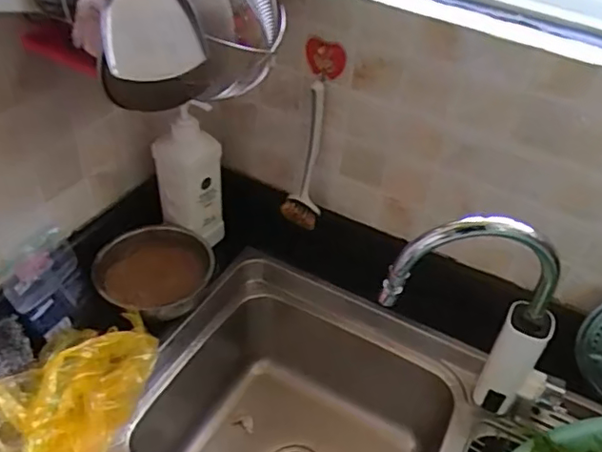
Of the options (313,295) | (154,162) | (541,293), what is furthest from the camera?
(313,295)

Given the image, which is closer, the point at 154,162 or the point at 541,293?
the point at 541,293

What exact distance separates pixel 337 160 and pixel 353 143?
49 millimetres

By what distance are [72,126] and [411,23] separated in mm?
444

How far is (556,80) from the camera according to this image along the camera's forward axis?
2.157ft

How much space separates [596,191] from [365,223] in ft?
1.136

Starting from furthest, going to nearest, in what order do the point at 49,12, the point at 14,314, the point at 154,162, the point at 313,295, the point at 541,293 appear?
the point at 313,295 > the point at 154,162 > the point at 14,314 > the point at 541,293 > the point at 49,12

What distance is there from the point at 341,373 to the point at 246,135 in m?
0.443

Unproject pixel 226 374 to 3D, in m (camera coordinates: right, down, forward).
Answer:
(-0.135, 0.269, 1.049)

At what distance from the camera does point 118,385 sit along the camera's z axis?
73.1cm

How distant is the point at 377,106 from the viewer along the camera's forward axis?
2.509ft

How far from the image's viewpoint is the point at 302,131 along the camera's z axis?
32.99 inches

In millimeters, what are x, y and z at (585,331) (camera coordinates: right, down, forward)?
(401, 149, 782)

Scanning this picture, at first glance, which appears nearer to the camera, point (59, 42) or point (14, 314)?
point (59, 42)

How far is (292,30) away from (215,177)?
256 mm

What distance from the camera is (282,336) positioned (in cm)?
103.0

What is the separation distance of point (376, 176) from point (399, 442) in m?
0.470

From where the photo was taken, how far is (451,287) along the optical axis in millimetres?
893

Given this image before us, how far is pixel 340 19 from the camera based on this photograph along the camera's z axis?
0.712 m

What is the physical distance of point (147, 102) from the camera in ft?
2.064

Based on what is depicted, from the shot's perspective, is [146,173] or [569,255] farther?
[146,173]

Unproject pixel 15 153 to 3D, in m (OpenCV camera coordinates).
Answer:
(-0.343, -0.088, 0.717)

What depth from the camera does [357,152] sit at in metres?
0.844
